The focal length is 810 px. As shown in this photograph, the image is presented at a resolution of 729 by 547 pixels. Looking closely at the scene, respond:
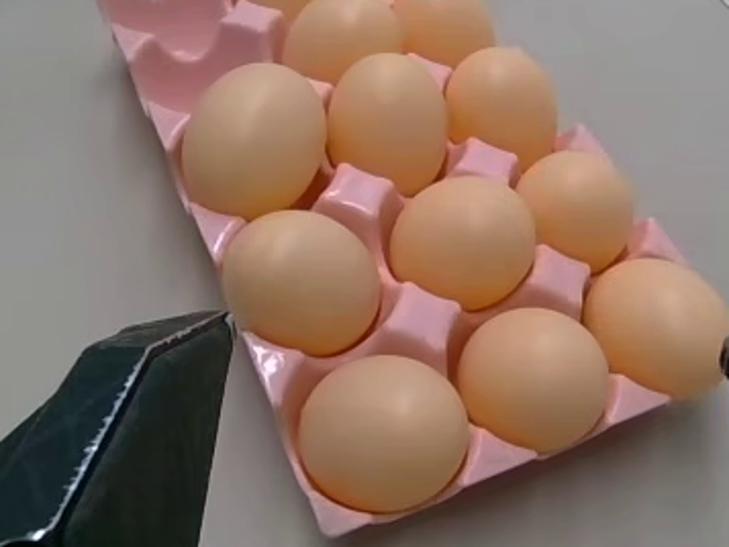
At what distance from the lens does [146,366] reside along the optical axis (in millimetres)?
75

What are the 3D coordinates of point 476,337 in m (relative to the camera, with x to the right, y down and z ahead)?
(0.031, 0.018, 0.222)

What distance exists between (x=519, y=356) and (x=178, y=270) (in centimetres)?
12.3

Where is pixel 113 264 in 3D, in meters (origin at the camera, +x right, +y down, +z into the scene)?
(-0.082, -0.003, 0.272)

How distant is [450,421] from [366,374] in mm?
25

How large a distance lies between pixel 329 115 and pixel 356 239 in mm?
57

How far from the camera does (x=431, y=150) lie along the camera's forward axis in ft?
0.856

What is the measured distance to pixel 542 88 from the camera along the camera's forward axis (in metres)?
0.275

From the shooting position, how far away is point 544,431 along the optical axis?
0.201 metres

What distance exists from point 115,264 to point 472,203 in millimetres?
121

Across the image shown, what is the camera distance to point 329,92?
0.903 feet

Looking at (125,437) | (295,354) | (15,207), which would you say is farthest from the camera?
(15,207)

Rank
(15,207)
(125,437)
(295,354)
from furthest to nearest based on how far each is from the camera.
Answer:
(15,207)
(295,354)
(125,437)

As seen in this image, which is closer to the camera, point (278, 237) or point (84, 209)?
point (278, 237)

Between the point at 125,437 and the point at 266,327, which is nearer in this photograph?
the point at 125,437

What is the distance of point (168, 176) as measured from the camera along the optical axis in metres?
0.300

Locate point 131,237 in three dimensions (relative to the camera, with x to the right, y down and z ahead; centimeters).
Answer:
(-7.8, -1.2, 28.0)

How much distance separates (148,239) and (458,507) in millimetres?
138

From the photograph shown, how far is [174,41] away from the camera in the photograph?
0.323 meters

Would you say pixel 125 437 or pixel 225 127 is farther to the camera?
pixel 225 127

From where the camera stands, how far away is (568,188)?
24.8 centimetres

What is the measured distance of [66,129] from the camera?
1.012 feet
